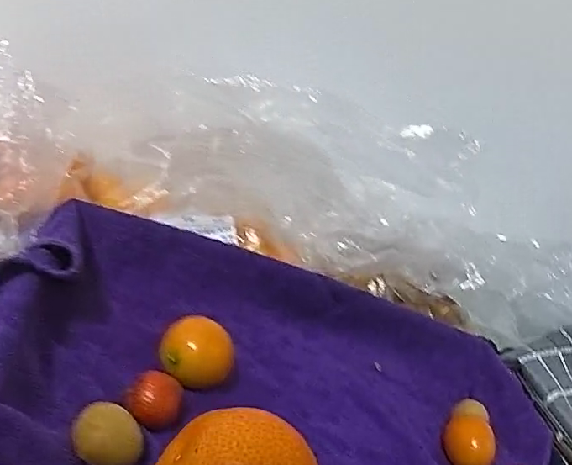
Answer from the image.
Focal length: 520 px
Measured from the camera, the spot at pixel <558, 283> sits behind the red fruit at <154, 398> by 20.6 centimetres.
Out of the tan fruit at <108, 438> and the purple towel at <322, 341>, closest to the camera is the tan fruit.
The spot at pixel <70, 219> sits 25.7 centimetres from the camera.
